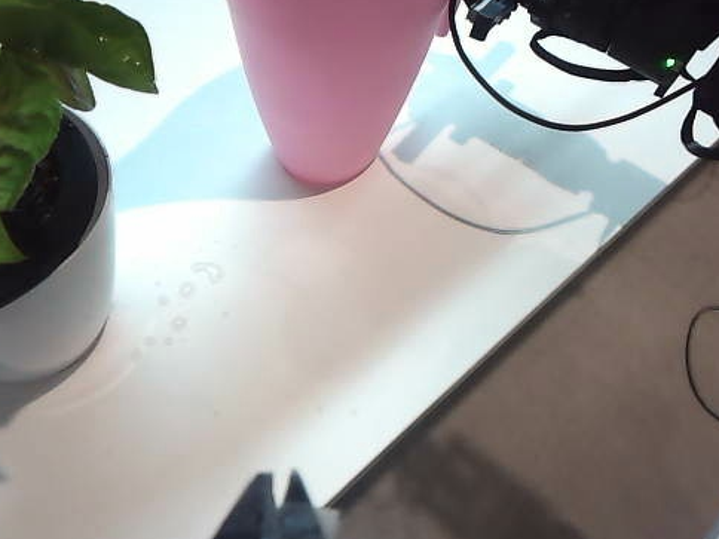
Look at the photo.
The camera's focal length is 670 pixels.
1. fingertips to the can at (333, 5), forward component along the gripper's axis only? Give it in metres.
0.27
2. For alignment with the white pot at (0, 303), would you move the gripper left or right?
left
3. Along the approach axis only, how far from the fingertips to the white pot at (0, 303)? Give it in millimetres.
164
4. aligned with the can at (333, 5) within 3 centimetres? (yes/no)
Yes.
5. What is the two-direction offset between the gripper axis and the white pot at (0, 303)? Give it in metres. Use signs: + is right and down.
[-0.13, 0.08]
